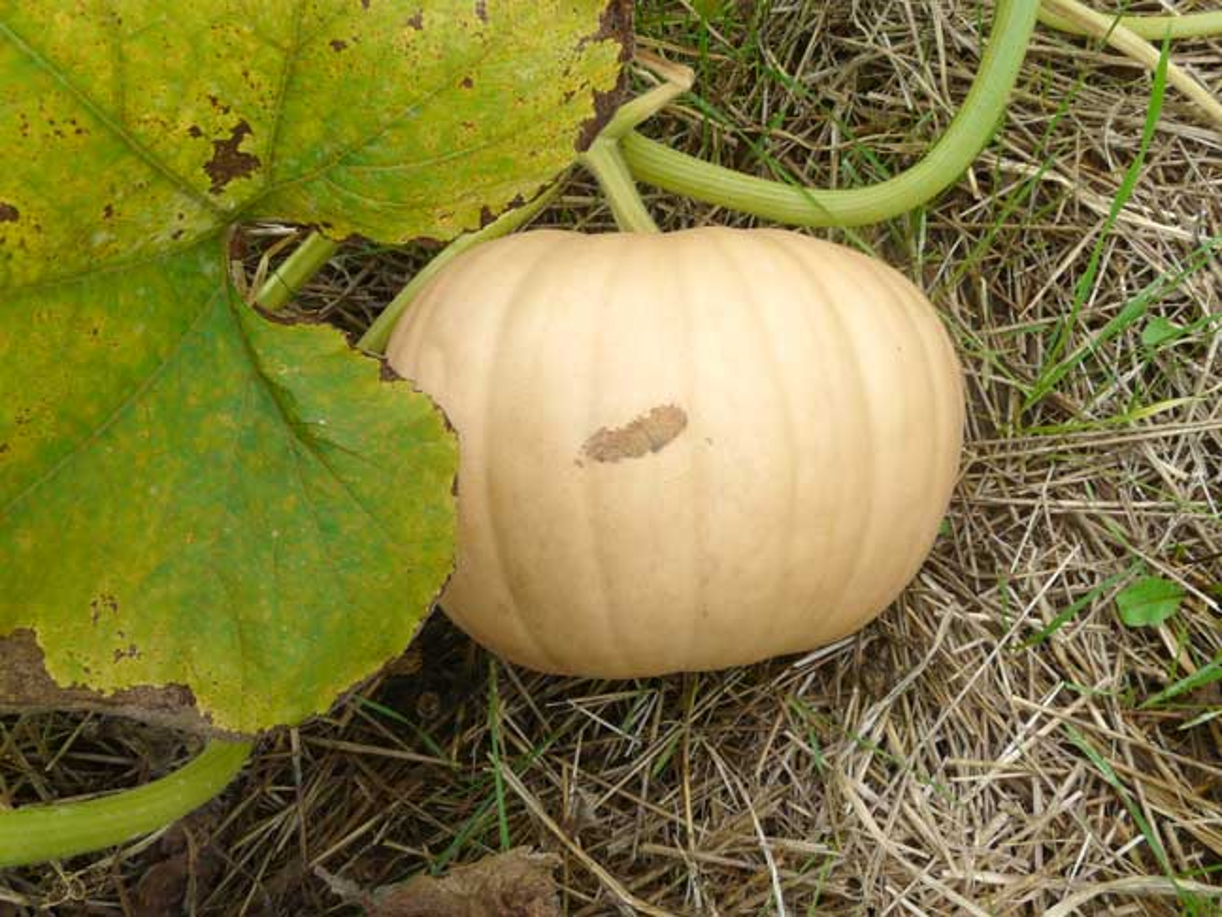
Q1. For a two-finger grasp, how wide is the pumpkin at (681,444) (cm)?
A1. approximately 24.5 cm

